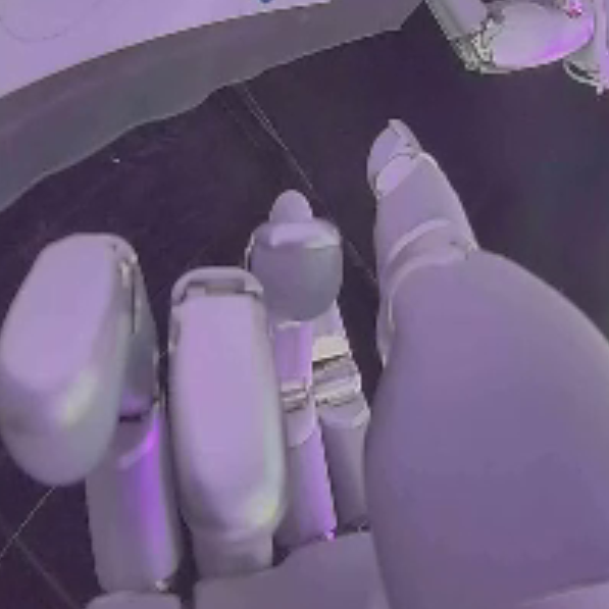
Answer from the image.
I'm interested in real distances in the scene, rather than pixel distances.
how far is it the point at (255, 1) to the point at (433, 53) 64.7 cm
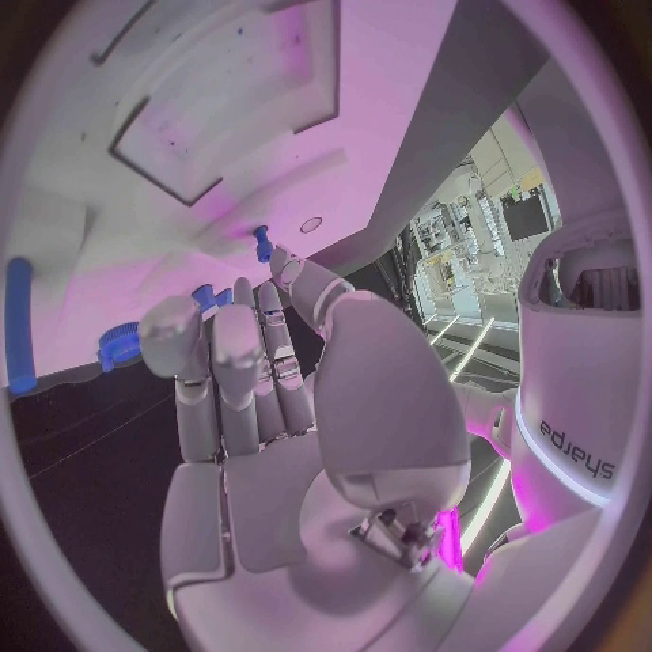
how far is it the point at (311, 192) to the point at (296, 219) 2.8 cm
